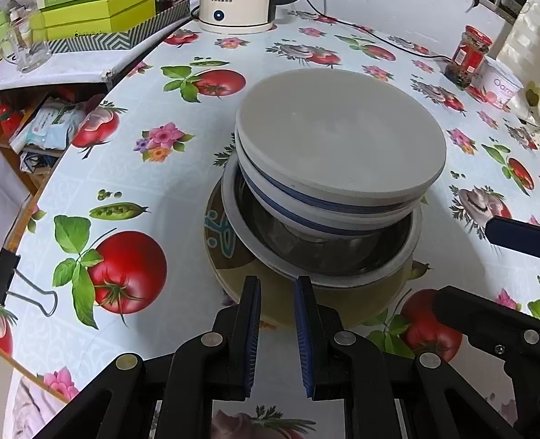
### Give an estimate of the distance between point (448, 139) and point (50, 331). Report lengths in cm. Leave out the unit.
49.1

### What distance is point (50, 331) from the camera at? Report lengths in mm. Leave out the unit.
151

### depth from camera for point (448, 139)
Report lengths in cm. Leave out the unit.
31.8

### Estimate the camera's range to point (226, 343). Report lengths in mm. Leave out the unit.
77

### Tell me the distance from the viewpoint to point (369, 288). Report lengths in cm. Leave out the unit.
16.2

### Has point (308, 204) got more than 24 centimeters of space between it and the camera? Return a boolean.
false

